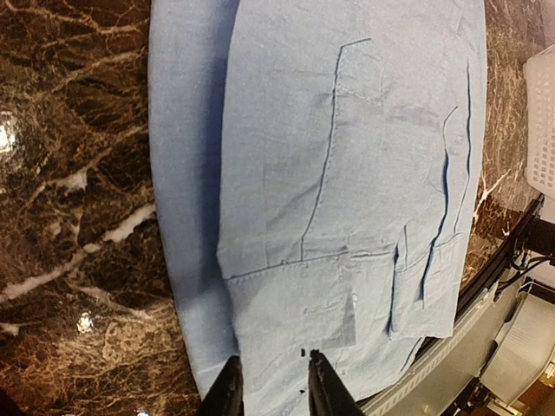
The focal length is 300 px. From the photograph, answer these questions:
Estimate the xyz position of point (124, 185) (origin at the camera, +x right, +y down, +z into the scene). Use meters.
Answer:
(-0.052, -0.008, 0.097)

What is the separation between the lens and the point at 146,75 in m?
0.090

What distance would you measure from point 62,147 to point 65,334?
0.250 ft

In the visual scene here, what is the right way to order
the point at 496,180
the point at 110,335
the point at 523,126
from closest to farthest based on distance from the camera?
the point at 110,335
the point at 496,180
the point at 523,126

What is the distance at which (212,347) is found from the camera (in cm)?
12.6

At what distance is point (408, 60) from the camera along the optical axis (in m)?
0.137

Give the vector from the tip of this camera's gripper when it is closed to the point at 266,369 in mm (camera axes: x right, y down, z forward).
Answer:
(-4, 31, 51)

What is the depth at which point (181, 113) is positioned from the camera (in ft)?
0.315

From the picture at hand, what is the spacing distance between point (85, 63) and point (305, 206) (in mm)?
104

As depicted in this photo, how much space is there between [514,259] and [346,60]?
497 mm

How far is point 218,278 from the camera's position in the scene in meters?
0.119

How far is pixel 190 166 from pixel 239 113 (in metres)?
0.026

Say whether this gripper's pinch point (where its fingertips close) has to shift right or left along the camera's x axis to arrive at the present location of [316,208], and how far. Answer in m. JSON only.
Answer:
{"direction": "right", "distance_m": 0.018}

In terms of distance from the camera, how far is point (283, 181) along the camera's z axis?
0.120 m

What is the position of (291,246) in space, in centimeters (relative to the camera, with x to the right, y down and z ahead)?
(1.0, 1.6, 12.9)

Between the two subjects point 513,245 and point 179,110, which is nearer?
point 179,110

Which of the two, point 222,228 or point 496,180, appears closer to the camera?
point 222,228

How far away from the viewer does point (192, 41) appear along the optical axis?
0.089 m

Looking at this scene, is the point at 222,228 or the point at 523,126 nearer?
the point at 222,228

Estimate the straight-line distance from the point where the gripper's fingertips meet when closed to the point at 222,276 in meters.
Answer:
0.043

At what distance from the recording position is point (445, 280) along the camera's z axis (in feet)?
0.730

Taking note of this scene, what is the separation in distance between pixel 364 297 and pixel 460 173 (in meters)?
0.123

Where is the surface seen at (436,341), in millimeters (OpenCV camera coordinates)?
(196, 156, 289)

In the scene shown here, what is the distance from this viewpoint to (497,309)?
0.456m

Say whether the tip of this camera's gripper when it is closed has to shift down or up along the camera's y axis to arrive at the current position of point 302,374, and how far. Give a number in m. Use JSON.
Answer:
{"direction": "down", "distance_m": 0.046}

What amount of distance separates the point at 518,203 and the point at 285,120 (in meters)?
0.449

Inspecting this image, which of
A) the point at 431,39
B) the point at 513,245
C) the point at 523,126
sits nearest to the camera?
the point at 431,39
